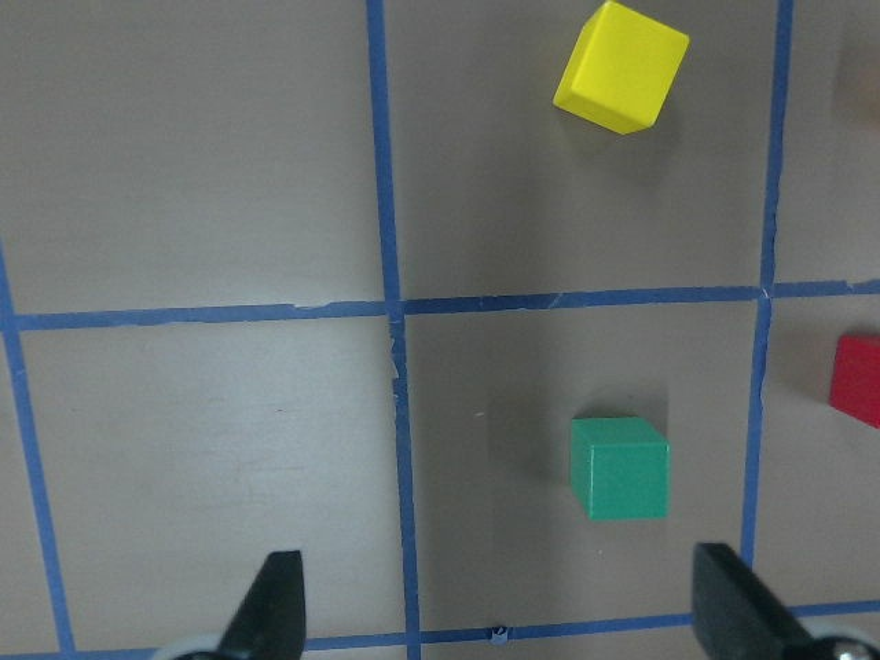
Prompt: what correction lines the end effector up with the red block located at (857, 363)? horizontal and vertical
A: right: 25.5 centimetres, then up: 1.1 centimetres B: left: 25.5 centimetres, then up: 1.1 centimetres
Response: A: right: 25.5 centimetres, then up: 1.1 centimetres

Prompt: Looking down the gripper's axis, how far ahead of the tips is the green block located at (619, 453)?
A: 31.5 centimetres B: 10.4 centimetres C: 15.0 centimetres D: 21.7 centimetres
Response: D: 21.7 centimetres

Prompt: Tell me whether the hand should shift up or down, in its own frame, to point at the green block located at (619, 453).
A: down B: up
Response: A: down

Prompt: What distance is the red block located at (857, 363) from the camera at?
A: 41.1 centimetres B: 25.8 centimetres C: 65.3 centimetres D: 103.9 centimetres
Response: A: 41.1 centimetres

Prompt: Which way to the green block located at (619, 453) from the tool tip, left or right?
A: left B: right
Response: B: right

